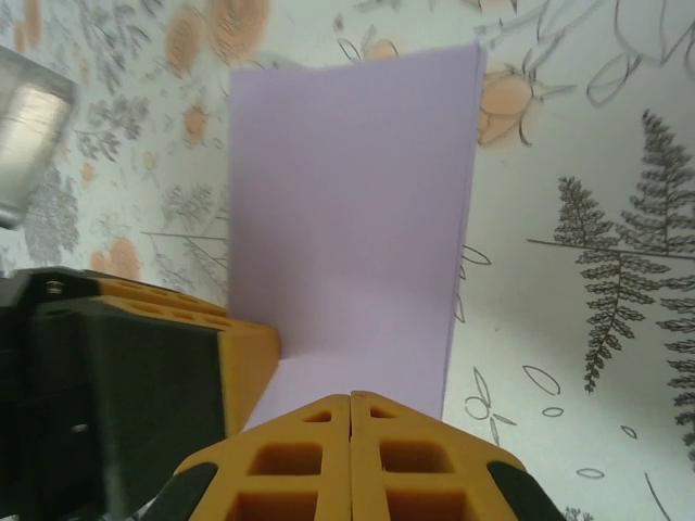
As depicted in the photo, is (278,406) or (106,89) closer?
(278,406)

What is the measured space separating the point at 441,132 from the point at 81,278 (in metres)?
0.131

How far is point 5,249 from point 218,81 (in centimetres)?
43.3

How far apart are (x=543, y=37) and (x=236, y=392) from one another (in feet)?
0.415

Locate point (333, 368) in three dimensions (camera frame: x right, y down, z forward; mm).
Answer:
(-5, 39, 153)

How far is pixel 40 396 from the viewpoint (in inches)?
4.24

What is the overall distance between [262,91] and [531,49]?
9.9 centimetres

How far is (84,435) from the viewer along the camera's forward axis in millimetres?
115

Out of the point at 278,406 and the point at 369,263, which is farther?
the point at 278,406

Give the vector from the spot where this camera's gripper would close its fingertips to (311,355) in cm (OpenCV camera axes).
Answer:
(-1.5, 0.2, 6.6)

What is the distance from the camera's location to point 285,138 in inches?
6.13

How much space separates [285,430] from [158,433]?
0.065 m

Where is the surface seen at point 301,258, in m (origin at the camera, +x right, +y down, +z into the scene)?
(-0.017, 0.000, 0.157)

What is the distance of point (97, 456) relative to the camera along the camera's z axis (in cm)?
11.6

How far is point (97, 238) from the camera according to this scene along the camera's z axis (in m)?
0.286

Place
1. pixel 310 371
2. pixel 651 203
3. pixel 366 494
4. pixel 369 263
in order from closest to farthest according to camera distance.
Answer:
pixel 366 494
pixel 651 203
pixel 369 263
pixel 310 371

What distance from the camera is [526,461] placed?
111 mm

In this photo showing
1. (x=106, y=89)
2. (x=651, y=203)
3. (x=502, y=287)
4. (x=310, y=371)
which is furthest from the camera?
(x=106, y=89)

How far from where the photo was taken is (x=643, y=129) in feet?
0.285

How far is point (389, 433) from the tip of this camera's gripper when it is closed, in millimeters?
22

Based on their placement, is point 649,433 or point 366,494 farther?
point 649,433

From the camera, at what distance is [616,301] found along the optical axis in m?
0.093

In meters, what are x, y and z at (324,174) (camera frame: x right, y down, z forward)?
(-0.008, -0.029, 0.145)

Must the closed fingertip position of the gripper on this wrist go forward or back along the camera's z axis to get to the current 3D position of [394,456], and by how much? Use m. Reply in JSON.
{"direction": "back", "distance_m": 0.020}

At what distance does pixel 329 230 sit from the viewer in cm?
14.7

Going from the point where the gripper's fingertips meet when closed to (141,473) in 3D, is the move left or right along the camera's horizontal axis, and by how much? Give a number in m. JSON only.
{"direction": "left", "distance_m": 0.058}

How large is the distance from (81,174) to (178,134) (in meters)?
0.136
